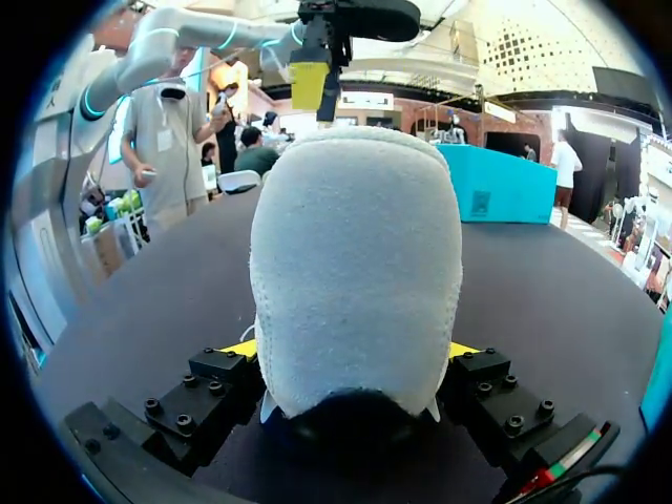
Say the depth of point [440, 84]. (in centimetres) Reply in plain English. Roughly 482.3cm.
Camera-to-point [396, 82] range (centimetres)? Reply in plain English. Estimated at 506.1cm.
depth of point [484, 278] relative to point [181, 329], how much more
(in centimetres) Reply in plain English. Point [484, 278] sits 6.2cm further back.
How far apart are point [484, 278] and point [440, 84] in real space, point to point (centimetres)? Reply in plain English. It comes to 755.8cm.
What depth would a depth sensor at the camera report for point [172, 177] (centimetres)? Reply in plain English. Maybe 64.2cm.
